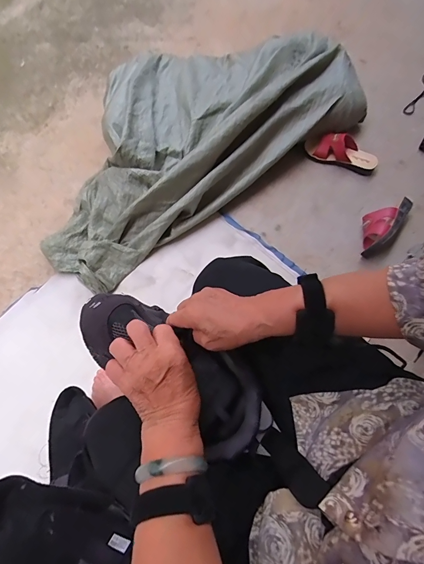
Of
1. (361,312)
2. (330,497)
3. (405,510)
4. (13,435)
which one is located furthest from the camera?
(13,435)

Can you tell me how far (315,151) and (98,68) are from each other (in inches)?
37.35

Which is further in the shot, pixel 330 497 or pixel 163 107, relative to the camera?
pixel 163 107

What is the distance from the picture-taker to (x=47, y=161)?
3.682 ft

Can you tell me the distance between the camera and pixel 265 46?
3.533 ft

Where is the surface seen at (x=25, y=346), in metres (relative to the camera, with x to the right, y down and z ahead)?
(-0.507, 0.174, 0.880)

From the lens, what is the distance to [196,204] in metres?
0.931

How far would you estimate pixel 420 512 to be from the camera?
0.193 m

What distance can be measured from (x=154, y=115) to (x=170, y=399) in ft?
2.971

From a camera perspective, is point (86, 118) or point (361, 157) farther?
point (86, 118)

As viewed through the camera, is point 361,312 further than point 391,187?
No

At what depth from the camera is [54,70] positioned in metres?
1.326

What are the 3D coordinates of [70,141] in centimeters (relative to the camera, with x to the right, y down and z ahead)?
(-49.8, -49.7, 114.0)

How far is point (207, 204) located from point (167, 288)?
0.280 meters

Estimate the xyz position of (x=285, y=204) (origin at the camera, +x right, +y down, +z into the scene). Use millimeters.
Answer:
(231, -243, 1014)

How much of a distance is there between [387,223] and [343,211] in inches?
5.73

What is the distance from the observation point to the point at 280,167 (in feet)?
3.433

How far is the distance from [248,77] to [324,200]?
1.526 ft

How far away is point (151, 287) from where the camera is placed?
3.061 ft

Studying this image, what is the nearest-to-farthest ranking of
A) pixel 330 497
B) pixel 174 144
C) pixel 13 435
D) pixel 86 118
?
1. pixel 330 497
2. pixel 13 435
3. pixel 174 144
4. pixel 86 118

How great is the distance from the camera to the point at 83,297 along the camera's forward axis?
89.9cm

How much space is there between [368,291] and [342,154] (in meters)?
0.896

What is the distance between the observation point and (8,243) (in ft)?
3.248
